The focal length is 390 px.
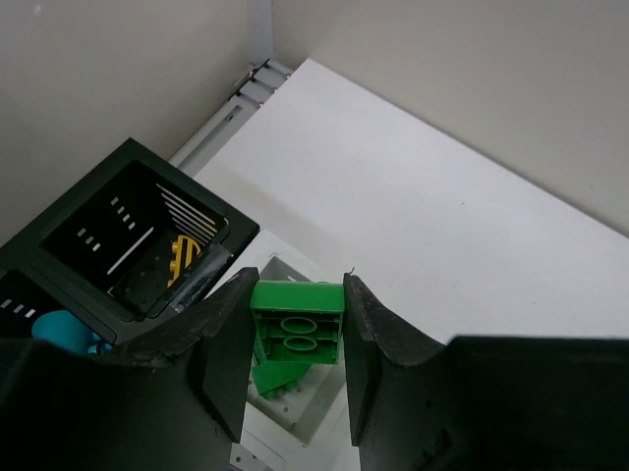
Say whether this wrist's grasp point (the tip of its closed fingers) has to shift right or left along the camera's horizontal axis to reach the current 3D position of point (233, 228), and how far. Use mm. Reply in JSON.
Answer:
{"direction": "left", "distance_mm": 43}

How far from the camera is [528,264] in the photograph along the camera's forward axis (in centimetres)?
40.1

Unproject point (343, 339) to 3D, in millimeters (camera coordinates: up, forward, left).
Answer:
(-34, 133, -10)

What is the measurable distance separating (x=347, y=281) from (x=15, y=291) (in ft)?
0.655

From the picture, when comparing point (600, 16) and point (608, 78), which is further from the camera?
point (608, 78)

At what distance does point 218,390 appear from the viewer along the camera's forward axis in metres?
0.088

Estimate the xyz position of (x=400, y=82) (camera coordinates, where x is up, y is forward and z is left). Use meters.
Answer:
(0.180, 0.442, -0.099)

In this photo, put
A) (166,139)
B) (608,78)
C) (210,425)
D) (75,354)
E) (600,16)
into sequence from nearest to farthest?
1. (75,354)
2. (210,425)
3. (600,16)
4. (608,78)
5. (166,139)

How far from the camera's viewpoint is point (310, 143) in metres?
0.428

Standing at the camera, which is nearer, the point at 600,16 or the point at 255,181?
the point at 600,16

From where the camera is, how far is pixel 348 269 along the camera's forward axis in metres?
0.372

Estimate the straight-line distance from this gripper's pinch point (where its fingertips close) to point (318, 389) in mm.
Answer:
185

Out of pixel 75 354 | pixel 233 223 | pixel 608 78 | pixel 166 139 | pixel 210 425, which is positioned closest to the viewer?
pixel 75 354

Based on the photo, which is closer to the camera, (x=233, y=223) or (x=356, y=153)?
(x=233, y=223)

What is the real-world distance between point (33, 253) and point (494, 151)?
1.471 feet

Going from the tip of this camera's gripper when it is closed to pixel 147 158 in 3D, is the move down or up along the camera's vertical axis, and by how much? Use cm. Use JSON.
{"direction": "up", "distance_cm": 6.8}

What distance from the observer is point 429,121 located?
1.515ft

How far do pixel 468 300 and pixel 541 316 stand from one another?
0.249ft

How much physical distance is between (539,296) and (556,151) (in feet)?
0.507

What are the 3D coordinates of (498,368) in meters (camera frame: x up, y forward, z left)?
(-0.011, 0.032, -0.016)

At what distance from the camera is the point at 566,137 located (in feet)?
1.266

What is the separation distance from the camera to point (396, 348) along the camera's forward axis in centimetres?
7.6

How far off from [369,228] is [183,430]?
339 millimetres

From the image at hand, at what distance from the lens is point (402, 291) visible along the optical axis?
0.370m

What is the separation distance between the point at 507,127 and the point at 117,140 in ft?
1.298

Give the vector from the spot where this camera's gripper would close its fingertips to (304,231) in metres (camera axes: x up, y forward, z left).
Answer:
(0.025, 0.234, 0.004)

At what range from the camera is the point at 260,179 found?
0.401 meters
